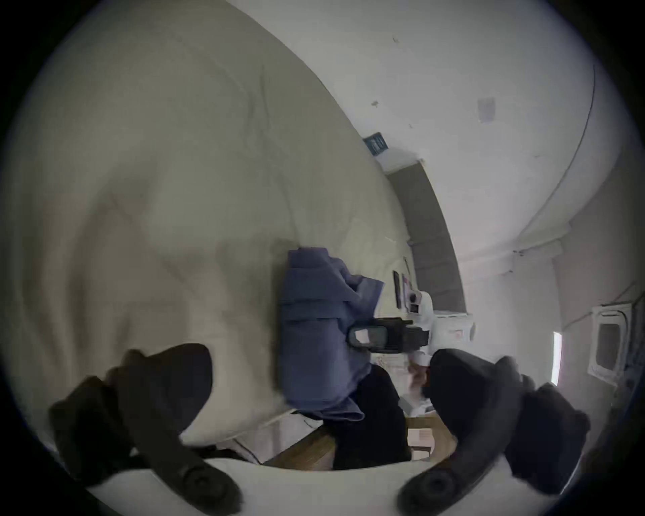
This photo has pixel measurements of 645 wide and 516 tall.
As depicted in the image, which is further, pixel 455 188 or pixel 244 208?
pixel 455 188

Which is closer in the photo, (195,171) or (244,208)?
(195,171)

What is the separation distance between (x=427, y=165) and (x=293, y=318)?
170.3 centimetres

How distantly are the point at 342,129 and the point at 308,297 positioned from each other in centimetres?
69.2

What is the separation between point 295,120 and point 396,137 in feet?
3.719

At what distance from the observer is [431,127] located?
38.42 inches

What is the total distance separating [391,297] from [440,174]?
148.2cm

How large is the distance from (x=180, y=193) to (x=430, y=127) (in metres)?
1.486

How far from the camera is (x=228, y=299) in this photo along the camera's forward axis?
0.465ft

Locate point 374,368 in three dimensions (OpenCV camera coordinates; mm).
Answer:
(126, 266, 403)

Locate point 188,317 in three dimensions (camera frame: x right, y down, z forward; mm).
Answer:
(-95, 41, 109)

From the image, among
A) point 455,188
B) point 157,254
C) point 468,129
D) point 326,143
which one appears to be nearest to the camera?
point 157,254

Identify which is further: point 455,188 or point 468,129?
point 455,188

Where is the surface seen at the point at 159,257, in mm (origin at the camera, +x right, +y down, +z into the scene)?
(-112, -1, 99)

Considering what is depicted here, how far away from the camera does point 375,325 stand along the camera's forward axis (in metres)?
0.271

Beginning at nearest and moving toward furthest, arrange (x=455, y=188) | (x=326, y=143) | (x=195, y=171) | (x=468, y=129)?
(x=195, y=171), (x=326, y=143), (x=468, y=129), (x=455, y=188)

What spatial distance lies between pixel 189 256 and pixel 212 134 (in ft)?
0.431

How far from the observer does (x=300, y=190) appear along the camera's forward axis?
0.271 m

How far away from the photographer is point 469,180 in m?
1.459

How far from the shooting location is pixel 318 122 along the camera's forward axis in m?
0.414

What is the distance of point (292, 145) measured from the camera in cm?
28.0

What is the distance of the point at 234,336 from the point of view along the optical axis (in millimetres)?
137

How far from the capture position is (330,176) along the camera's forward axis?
1.268 feet
